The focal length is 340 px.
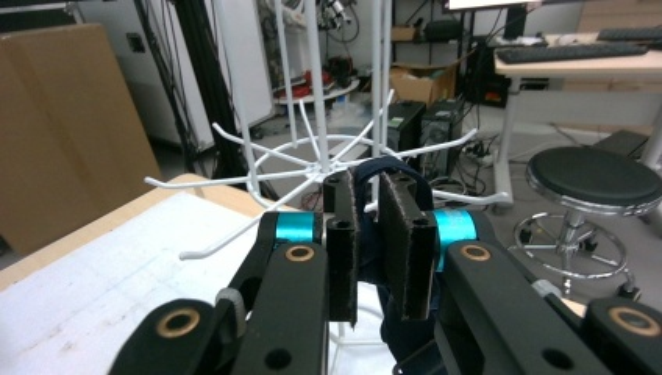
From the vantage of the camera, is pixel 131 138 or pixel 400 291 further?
pixel 131 138

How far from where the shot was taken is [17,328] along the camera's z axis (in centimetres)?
39.3

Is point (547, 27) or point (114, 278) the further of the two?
point (547, 27)

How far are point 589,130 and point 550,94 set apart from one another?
0.832 metres

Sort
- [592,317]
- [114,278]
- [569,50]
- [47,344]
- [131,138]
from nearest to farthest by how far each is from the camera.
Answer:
[592,317]
[47,344]
[114,278]
[569,50]
[131,138]

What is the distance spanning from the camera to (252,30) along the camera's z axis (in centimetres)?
234.3

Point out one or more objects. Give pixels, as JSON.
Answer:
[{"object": "dark blue strap", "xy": [384, 164]}]

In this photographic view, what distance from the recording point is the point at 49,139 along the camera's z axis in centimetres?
154.4

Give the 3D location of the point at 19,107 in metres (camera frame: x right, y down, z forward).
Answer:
(-1.317, -0.339, 1.428)

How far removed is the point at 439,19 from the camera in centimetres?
270.2

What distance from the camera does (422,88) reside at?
2.227 meters

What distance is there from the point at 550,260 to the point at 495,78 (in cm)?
172.8

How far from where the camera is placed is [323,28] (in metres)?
2.848

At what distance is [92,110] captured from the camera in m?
1.657

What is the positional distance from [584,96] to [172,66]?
1712 mm

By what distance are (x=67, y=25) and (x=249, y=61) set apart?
107.2 centimetres

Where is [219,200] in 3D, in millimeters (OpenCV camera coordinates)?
(-196, 24, 598)

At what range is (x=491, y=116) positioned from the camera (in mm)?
2425
